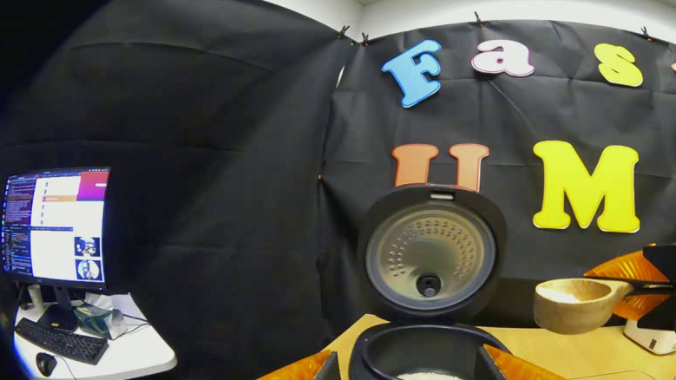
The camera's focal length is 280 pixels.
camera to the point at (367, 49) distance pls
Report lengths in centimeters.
112 cm.
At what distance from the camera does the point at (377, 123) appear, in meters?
1.00 m.
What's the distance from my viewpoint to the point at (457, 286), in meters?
0.36 m.
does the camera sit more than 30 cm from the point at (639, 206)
Yep.
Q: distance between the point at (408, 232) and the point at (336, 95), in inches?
36 in.
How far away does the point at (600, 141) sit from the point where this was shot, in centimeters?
52 cm.
